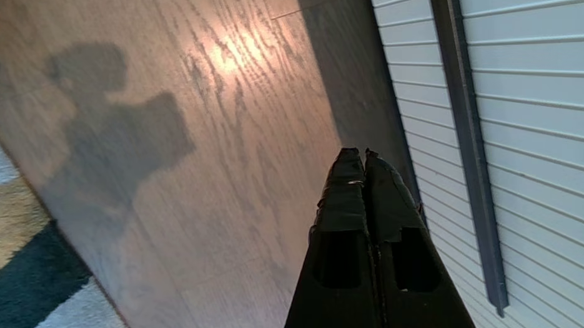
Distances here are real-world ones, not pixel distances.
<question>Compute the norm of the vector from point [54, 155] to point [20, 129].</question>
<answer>1.7 inches.</answer>
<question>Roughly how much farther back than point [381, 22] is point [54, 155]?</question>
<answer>2.8 inches.</answer>
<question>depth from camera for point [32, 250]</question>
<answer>20.7 inches.</answer>
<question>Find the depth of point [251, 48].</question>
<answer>21.2 inches.</answer>
